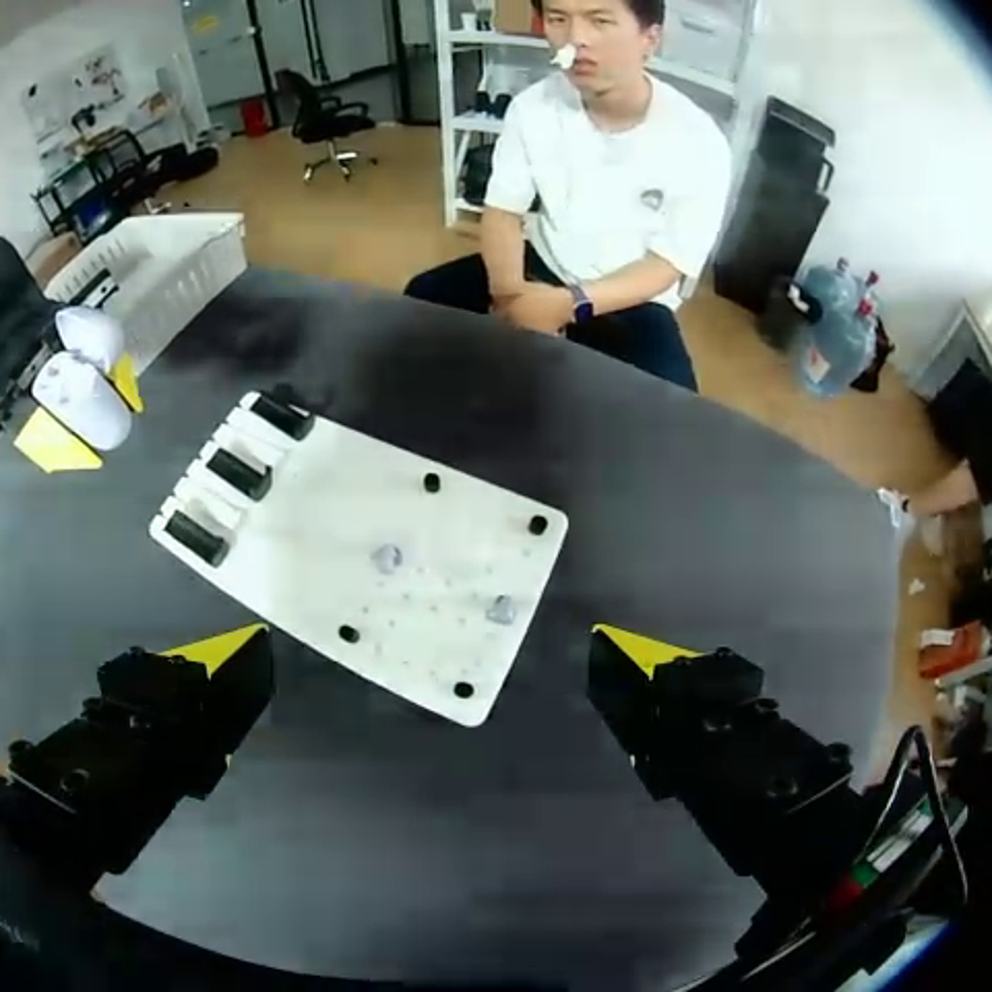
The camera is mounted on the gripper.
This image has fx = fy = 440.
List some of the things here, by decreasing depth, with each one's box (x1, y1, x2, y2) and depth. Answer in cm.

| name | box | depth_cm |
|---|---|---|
| black trash bin | [756, 277, 823, 353] | 135.9 |
| white plastic basket | [45, 213, 246, 372] | 52.4 |
| white plastic board | [151, 393, 568, 725] | 28.5 |

